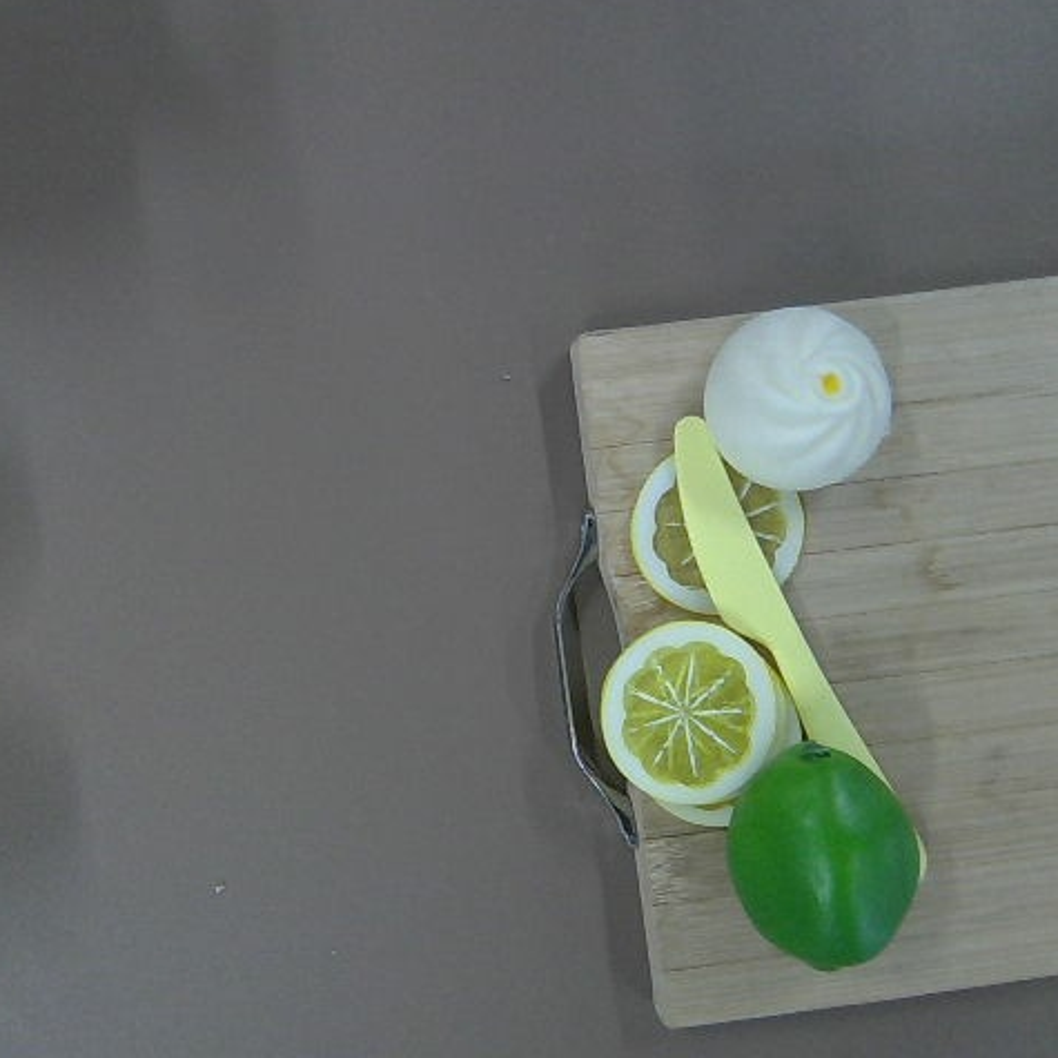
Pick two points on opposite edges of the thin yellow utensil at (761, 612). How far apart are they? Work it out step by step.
True span ≈ 1.9 cm
Endpoints: (734, 627), (785, 601)
Apparent span = sqrt((785 - 734)^2 + (627 - 601)^2) = 57 px
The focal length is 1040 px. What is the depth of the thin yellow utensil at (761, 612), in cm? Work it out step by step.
Distance = focal length * true span / apparent span = 1040 * 1.9 / 57 = 34.7 cm
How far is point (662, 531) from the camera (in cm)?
35.1
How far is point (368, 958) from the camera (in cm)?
36.4
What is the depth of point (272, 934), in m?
0.365
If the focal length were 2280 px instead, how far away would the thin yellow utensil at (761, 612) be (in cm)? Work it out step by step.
Distance = focal length * true span / apparent span = 2280 * 1.9 / 57 = 76.0 cm
